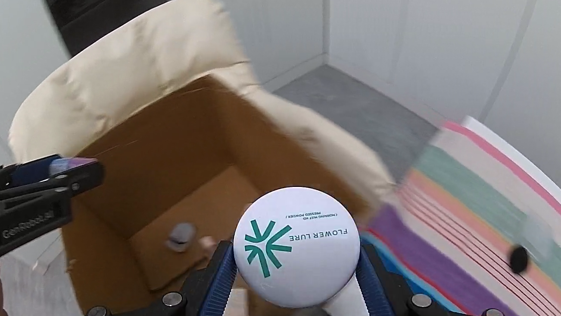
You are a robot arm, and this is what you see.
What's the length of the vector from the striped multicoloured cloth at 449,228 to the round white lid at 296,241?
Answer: roughly 37.1 centimetres
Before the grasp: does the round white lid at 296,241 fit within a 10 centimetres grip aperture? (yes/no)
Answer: yes
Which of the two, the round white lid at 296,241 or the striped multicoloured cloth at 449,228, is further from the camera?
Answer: The striped multicoloured cloth, it's more distant.
